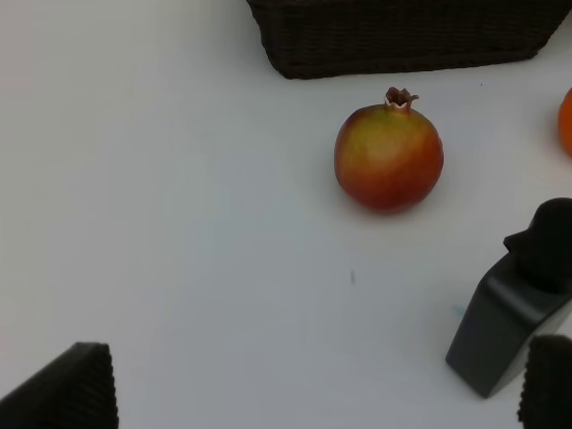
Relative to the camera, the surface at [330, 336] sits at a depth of 0.40 meters.
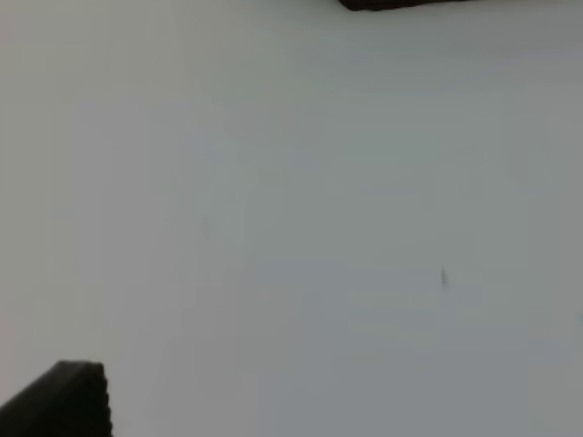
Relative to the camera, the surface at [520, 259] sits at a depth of 0.43 meters.
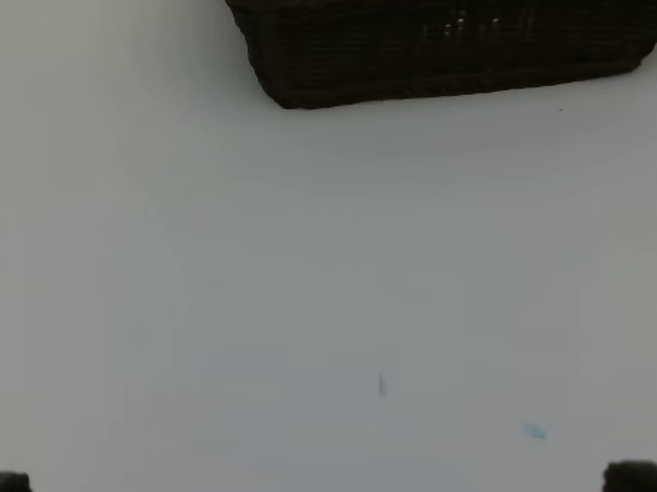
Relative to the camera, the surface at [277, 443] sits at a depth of 0.40 meters.
